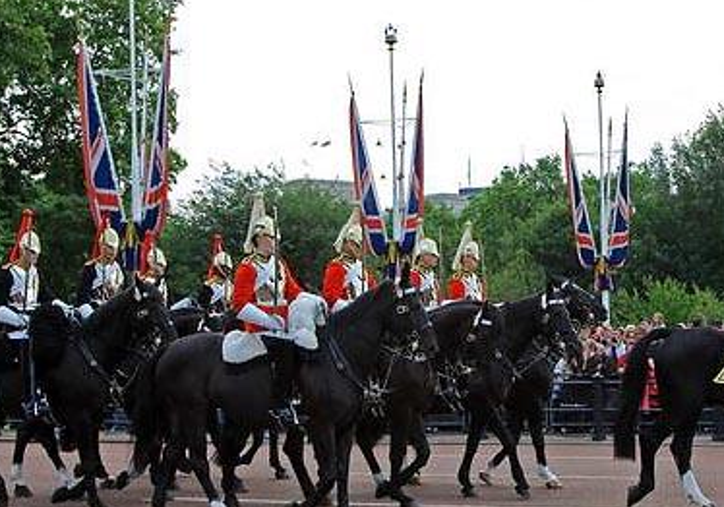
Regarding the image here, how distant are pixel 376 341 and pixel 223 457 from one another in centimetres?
181

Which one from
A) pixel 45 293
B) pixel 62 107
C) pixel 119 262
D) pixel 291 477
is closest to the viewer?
pixel 45 293

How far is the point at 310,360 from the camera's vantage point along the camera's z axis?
11387mm

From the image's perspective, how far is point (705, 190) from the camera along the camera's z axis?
54075 mm

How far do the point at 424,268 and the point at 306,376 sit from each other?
24.8ft

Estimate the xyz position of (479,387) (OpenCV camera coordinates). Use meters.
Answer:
(1.06, 1.22, 14.10)

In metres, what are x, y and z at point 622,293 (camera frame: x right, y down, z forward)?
(8.14, 1.24, 48.76)

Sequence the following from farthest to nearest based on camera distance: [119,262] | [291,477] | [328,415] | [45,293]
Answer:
[119,262], [291,477], [45,293], [328,415]

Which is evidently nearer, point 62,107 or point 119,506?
point 119,506

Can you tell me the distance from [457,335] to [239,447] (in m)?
2.12

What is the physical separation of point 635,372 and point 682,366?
0.45 meters

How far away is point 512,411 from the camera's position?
49.6 feet

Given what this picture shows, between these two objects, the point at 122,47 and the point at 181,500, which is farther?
the point at 122,47

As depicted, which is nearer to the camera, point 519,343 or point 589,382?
point 519,343

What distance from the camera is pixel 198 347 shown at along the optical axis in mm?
11963

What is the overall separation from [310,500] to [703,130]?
4592 cm

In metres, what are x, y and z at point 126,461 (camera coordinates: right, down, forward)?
(-2.94, 2.60, 19.35)

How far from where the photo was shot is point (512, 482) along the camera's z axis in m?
15.6

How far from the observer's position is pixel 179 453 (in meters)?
12.2

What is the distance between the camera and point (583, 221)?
27.6 m

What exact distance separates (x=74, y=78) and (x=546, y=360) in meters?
21.3

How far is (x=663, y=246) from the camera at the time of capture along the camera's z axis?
54.7 m

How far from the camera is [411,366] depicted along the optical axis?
499 inches
